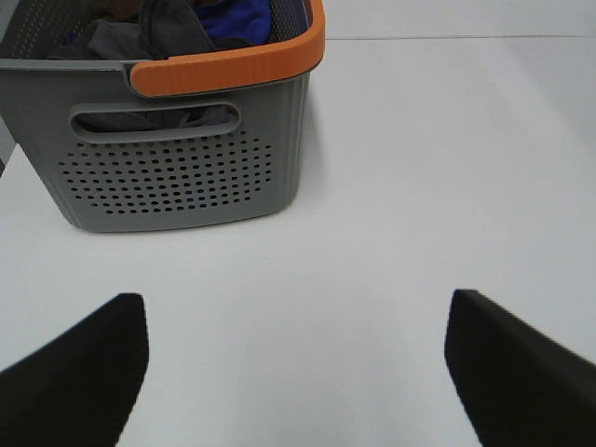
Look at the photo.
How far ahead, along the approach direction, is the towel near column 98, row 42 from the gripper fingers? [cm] 39.7 cm
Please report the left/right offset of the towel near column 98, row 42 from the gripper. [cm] 19.4 cm left
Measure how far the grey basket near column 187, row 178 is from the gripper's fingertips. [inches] 11.5 in
